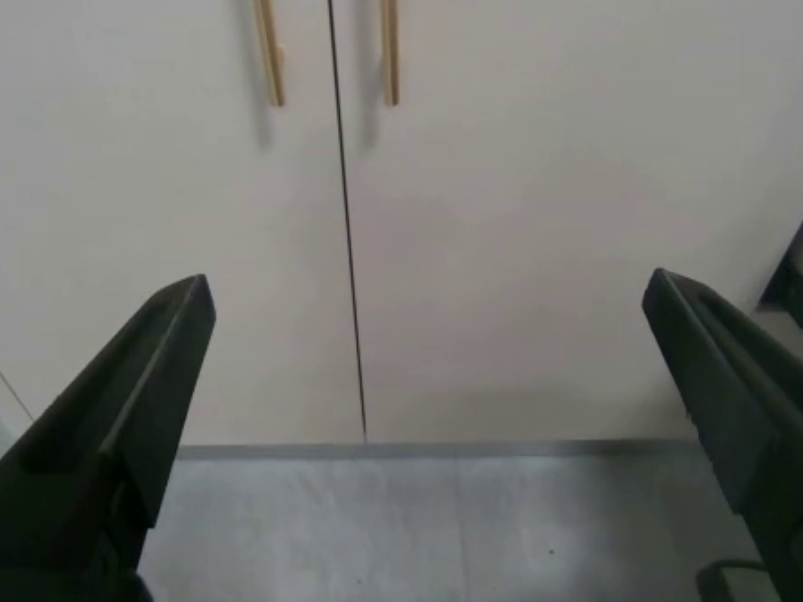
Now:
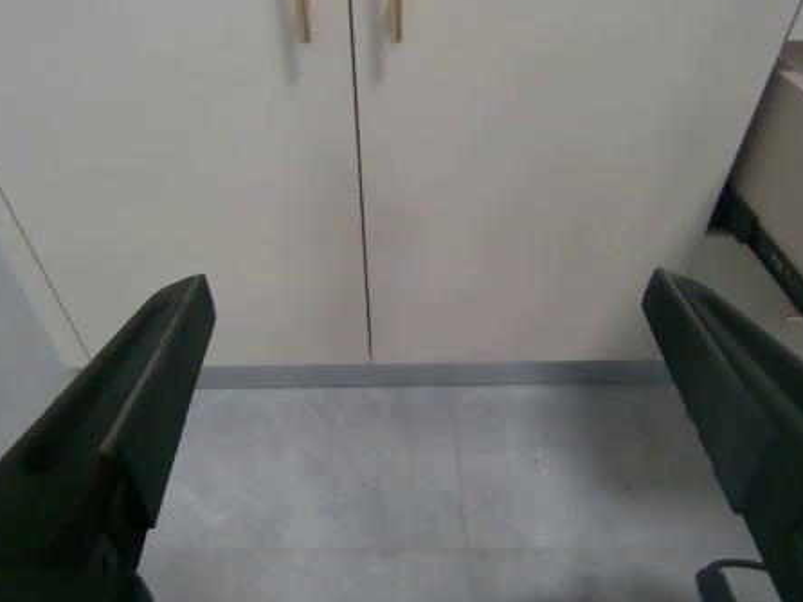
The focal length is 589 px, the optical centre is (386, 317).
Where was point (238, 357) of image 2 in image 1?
[217, 433]
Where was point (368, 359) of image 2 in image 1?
[362, 437]
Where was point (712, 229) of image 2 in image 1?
[762, 304]
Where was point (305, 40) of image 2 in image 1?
[278, 103]
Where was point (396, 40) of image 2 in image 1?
[393, 102]
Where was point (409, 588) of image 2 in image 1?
out of view
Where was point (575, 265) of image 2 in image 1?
[601, 344]
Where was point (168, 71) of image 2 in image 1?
[109, 137]
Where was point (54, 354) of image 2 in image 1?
[1, 437]
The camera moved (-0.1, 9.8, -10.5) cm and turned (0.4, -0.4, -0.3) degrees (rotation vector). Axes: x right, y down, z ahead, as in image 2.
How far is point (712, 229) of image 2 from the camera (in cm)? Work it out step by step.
In image 1: (762, 304)
Lens distortion: small
Corrected for the turn = (762, 304) rotated by (-0.4, 0.4, 0.3) degrees = (768, 310)
Shift in y = 310 - 229 = 81 px
Pixels from centre = 310 - 317 = -7 px
Depth = (focal length × move down - pixels from centre × move ahead) / shift = (589 × 9.8 - (-7) × (-10.5)) / 81 = (5772.2 - 73.5) / 81 = 5698.7 / 81 = 70.4 cm
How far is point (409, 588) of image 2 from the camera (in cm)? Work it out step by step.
In image 1: out of view, so can't triangulate
Depth by eye ≈ 73.8 cm
